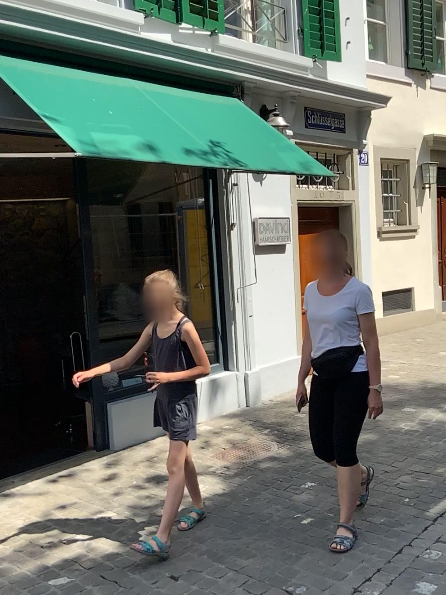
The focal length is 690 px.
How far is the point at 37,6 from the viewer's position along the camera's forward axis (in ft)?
15.2

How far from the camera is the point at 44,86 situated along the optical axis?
178 inches

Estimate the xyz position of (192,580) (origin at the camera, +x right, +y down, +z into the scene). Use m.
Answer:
(-0.14, 1.33, 3.24)

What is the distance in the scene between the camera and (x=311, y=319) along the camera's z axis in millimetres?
3589

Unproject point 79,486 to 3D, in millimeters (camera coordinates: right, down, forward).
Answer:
(-968, 1280, 4655)

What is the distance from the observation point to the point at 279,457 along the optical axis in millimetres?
4891

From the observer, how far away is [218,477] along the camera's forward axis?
15.0 feet

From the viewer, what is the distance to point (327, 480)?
4433 mm

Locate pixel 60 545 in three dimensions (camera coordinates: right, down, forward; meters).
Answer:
(-0.87, 1.33, 3.71)

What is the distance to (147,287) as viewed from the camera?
11.8ft

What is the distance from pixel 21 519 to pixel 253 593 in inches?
65.9

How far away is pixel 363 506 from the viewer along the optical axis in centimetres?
397

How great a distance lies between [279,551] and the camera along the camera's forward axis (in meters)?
3.51
